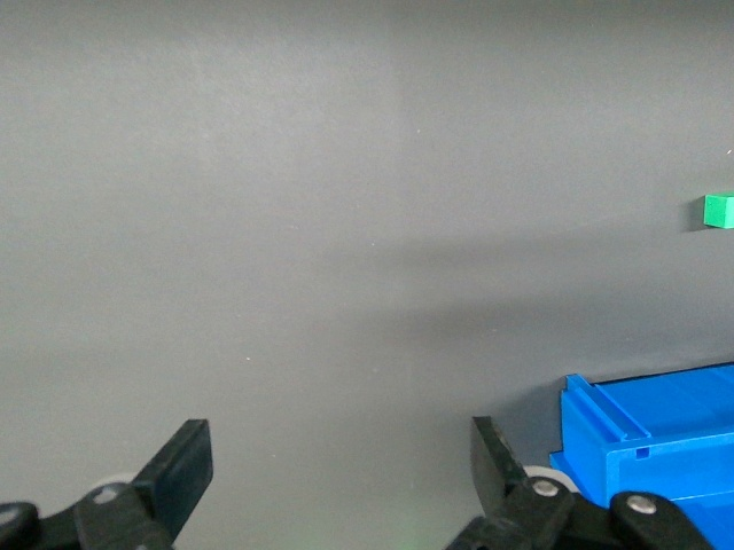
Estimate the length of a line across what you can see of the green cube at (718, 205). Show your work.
Physical size ~ 3.8 cm
Opposite edges: (718, 194), (718, 227)
Size in pixels = 227 - 194 = 33 px
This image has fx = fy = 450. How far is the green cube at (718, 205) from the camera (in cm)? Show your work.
Depth = focal length * physical size / size in pixels = 450 * 3.8 / 33 = 51.8 cm
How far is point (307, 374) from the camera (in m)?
0.56
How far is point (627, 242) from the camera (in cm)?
52.7
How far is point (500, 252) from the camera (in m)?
0.53
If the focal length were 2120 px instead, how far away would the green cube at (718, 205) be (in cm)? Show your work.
Depth = focal length * physical size / size in pixels = 2120 * 3.8 / 33 = 244.1 cm
